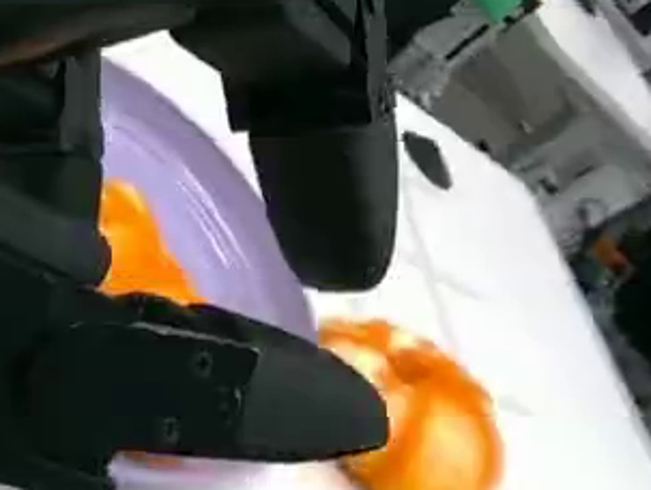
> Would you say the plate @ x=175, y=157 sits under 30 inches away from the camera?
yes
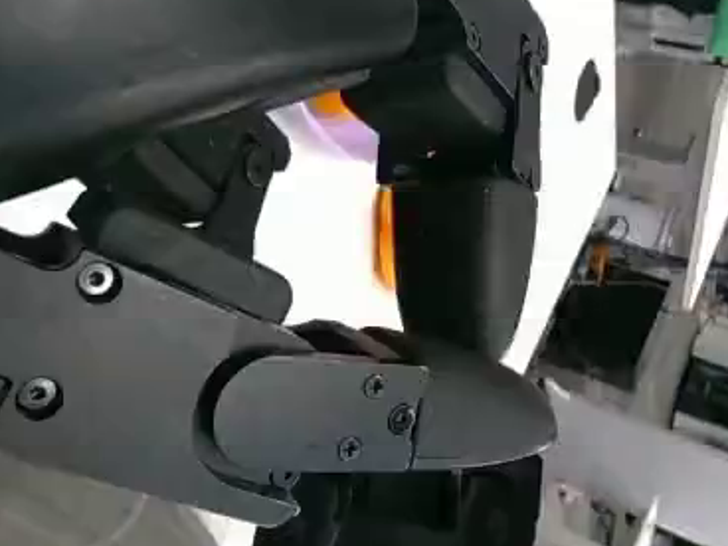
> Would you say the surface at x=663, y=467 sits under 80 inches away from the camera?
no
